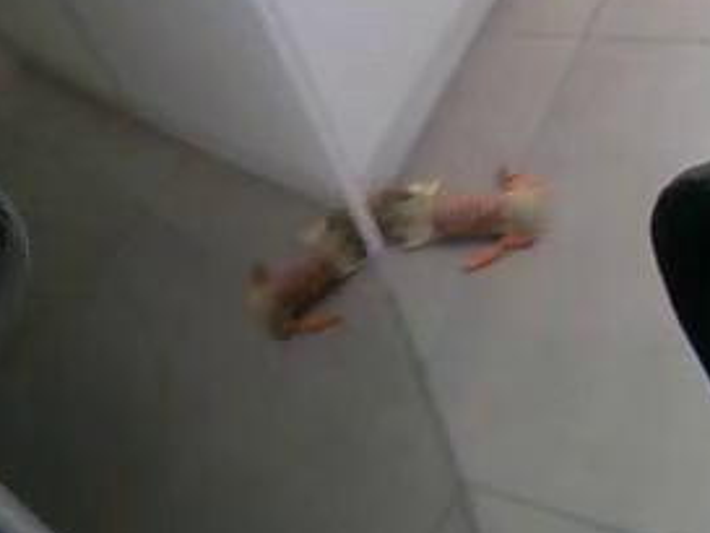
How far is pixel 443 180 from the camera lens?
1.114 meters

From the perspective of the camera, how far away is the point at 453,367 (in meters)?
0.989

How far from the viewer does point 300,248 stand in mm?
1084

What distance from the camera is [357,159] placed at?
105.8 cm

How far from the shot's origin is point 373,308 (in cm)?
104.4

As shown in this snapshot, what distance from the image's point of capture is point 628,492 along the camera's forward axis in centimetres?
88.2
